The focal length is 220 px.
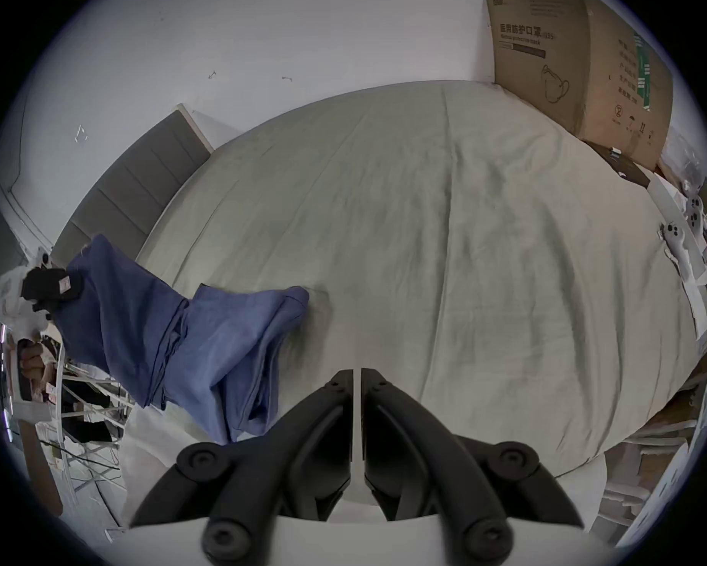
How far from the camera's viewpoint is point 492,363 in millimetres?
150

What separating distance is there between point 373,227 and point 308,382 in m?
0.187

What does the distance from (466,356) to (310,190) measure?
328 millimetres

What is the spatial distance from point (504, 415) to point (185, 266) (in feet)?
1.782

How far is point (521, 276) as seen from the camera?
0.573 feet

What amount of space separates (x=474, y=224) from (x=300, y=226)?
0.749 feet

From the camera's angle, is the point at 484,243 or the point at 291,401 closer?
the point at 291,401

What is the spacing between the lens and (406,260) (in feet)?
0.726

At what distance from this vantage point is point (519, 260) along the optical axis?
0.183 m

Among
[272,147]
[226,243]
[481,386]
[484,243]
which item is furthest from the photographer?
[272,147]

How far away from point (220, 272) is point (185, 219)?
375 millimetres

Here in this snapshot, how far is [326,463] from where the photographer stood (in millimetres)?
64

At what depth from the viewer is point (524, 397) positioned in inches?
4.92

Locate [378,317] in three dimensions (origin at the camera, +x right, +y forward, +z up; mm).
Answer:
(23, 200, -32)

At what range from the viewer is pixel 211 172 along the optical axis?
65.1 centimetres

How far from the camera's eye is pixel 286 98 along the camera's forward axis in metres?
0.745

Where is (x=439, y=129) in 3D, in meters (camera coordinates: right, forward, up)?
(0.174, 0.347, 0.311)

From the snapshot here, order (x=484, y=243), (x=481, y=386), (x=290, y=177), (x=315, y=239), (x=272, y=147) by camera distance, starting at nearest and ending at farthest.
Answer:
(x=481, y=386)
(x=484, y=243)
(x=315, y=239)
(x=290, y=177)
(x=272, y=147)

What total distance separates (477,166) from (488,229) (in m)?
0.136

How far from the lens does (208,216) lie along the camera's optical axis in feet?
1.425

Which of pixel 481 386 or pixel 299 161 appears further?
pixel 299 161

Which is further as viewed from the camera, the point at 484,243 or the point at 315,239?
the point at 315,239

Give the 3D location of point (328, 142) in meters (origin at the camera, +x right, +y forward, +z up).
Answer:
(-0.057, 0.431, 0.324)
